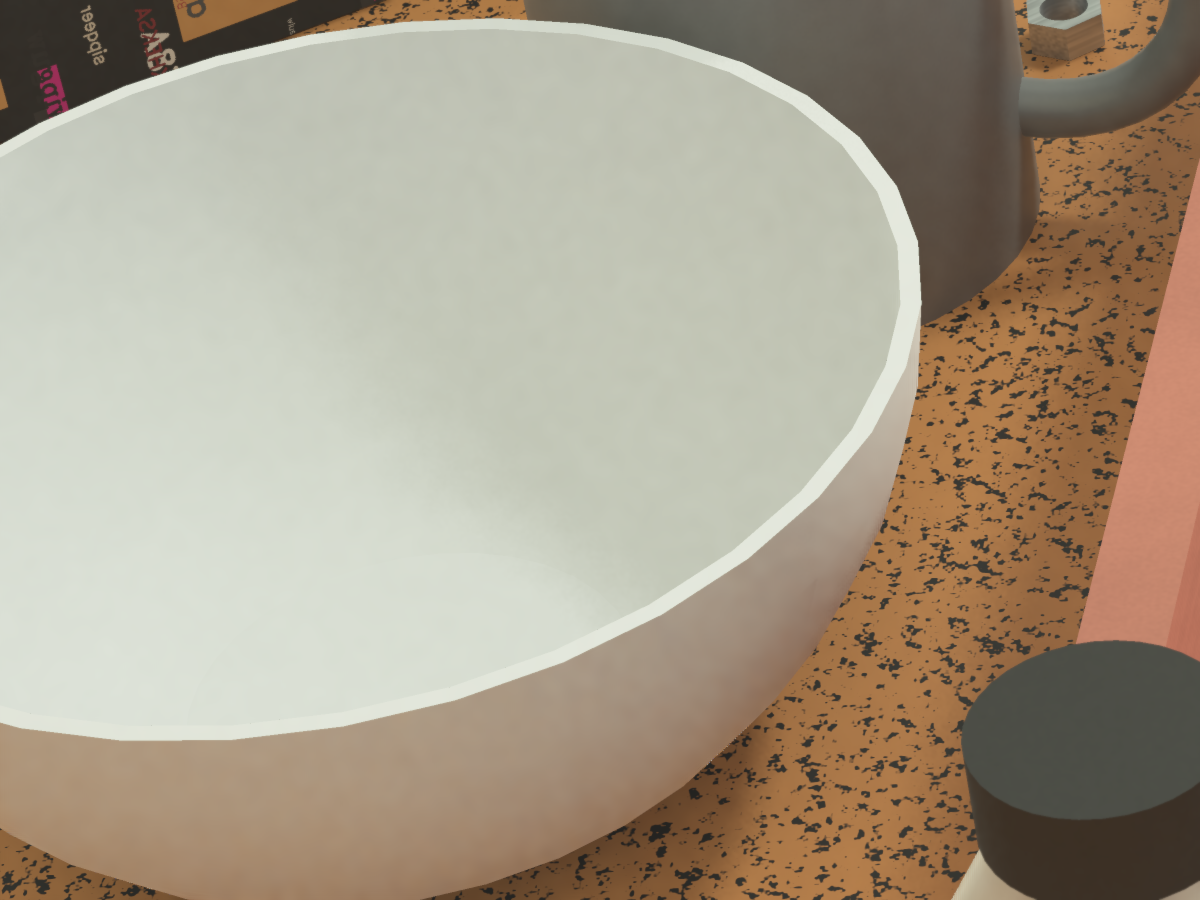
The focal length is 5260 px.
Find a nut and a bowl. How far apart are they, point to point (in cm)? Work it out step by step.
Nut: pixel (1065, 27), depth ≈ 91.7 cm
Bowl: pixel (426, 447), depth ≈ 84.1 cm
Difference across the image ≈ 13.1 cm
Depth difference = 91.7 − 84.1 = 7.6 cm
Distance = √(difference across the image² + depth difference²) = √(13.1² + 7.6²) = 15.1 cm
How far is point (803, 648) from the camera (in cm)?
74.0
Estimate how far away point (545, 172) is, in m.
0.834
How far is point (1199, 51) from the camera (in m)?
0.857
